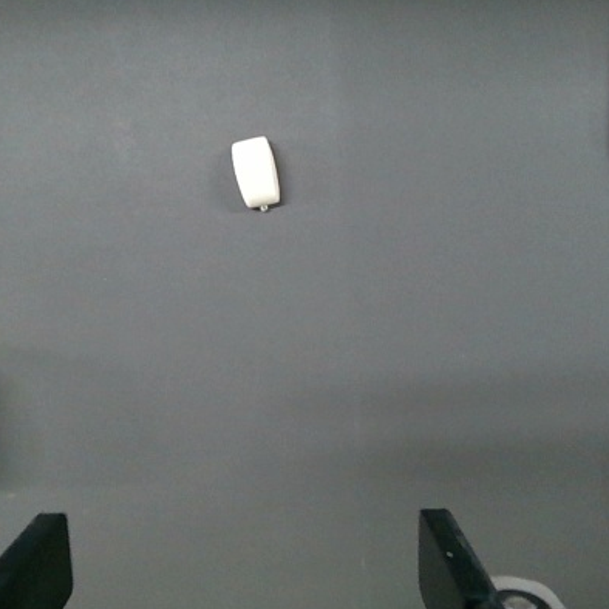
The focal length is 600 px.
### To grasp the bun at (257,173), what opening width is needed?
About 4.0 centimetres.

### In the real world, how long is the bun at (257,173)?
About 6.8 centimetres.

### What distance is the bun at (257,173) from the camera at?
About 55.3 centimetres.

